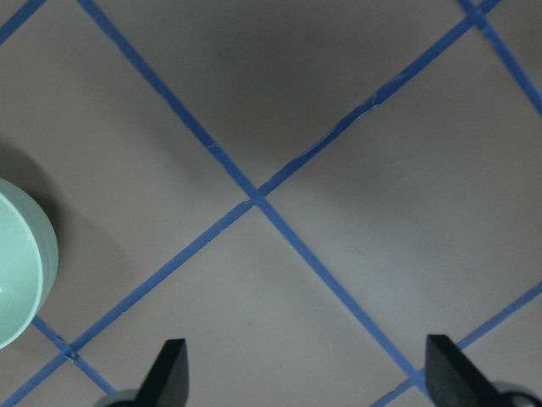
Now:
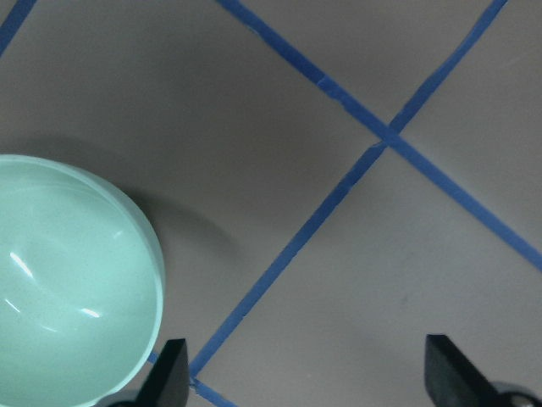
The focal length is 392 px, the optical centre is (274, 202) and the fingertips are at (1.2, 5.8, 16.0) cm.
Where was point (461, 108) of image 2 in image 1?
[314, 187]
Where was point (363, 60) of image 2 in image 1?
[246, 138]
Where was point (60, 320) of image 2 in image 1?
out of view
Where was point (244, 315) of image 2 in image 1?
[123, 311]
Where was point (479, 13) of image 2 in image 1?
[338, 121]
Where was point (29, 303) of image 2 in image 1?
out of view
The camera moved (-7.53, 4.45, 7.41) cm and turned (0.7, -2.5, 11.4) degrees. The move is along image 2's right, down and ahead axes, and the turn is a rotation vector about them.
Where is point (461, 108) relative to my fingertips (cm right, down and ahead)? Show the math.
In image 1: (314, 187)
Lens distortion: small
Without the rotation = (314, 187) rotated by (-0.7, 2.5, -11.4) degrees = (328, 182)
Parallax in x = 328 - 461 = -133 px
Pixels from centre = 328 - 274 = 54 px
Depth = (focal length * move right - pixels from centre * move ahead) / parallax = (392 * (-7.53) - 54 * 7.41) / (-133) = (-2951.76 - 400.14) / (-133) = -3351.9 / (-133) = 25.2 cm
Right of the camera = (x - centre x) * depth / focal length = (461 - 274) * 25.2 / 392 = 12.0 cm
Down from the camera = (y - centre y) * depth / focal length = (108 - 202) * 25.2 / 392 = -6.0 cm
Offset = (right, down, depth) - fingertips = (12.0, -6.0, 25.2) - (1.2, 5.8, 16.0) = (10.8, -11.8, 9.2) cm
Between the fingers? no
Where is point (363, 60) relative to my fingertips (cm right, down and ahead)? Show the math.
In image 1: (246, 138)
Lens distortion: small
Without the rotation = (246, 138) rotated by (-0.7, 2.5, -11.4) degrees = (252, 148)
Parallax in x = 252 - 363 = -111 px
Pixels from centre = 252 - 274 = -22 px
Depth = (focal length * move right - pixels from centre * move ahead) / parallax = (392 * (-7.53) - (-22) * 7.41) / (-111) = (-2951.76 - (-163.02)) / (-111) = -2788.74 / (-111) = 25.1 cm
Right of the camera = (x - centre x) * depth / focal length = (363 - 274) * 25.1 / 392 = 5.7 cm
Down from the camera = (y - centre y) * depth / focal length = (60 - 202) * 25.1 / 392 = -9.1 cm
Offset = (right, down, depth) - fingertips = (5.7, -9.1, 25.1) - (1.2, 5.8, 16.0) = (4.5, -14.9, 9.1) cm
Between the fingers? no
